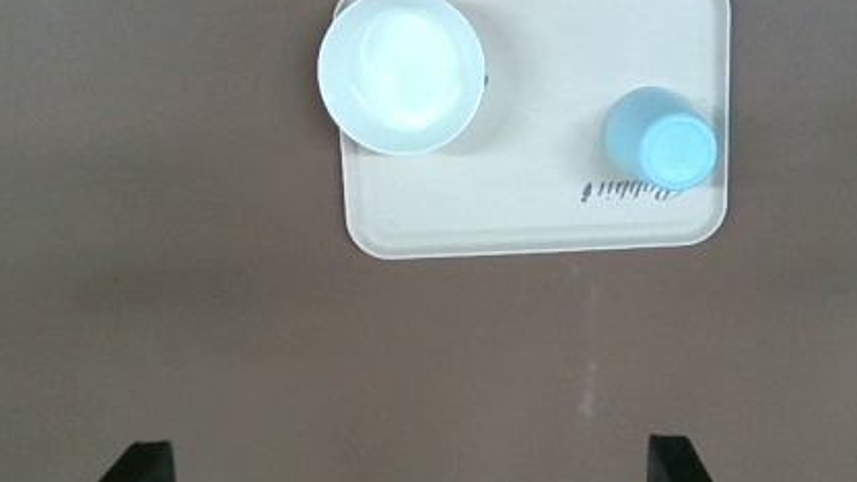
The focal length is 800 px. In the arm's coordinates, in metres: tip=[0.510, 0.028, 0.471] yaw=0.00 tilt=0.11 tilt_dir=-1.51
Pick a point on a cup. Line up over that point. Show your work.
Cup: at (658, 141)
Where the gripper would land: (448, 118)
Error right in the image ≈ 0.144 m
Error up in the image ≈ -0.009 m
Image right, in the arm's axes = (cos(yaw), sin(yaw)) = (cos(0.00), sin(0.00)) = (1.000, 0.000)
Image up, in the arm's axes = (-sin(yaw), cos(yaw)) = (0.000, 1.000)
Move = error right × image right + error up × image up = 0.144 × (1.000, 0.000) + (-0.009) × (0.000, 1.000) = (0.144, -0.009) m
Goal = tip + move = (0.510, 0.028) + (0.144, -0.009) = (0.654, 0.019) m
Length of the move = √(0.144² + (-0.009)²) = 0.144 m
Already lined up (within 0.02 m)? 0.144 ≥ 0.02, so no
